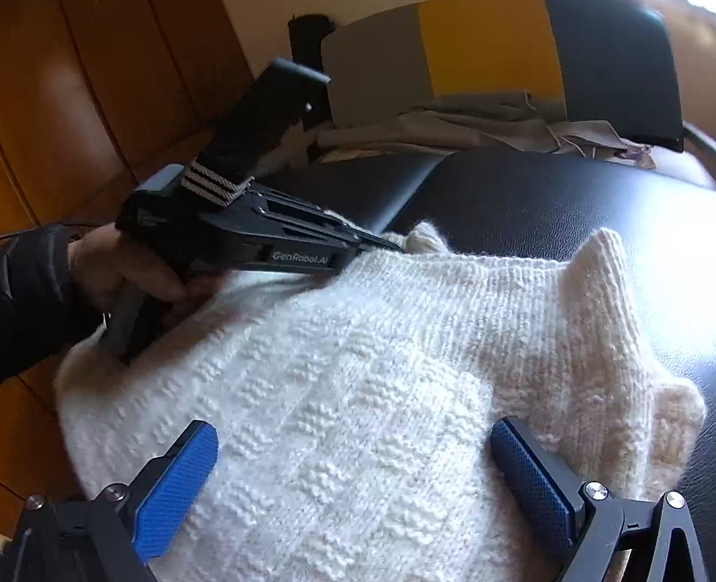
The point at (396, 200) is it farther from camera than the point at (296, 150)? No
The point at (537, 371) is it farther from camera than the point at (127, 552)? Yes
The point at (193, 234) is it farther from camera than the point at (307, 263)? No
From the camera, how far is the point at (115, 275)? 6.7 in
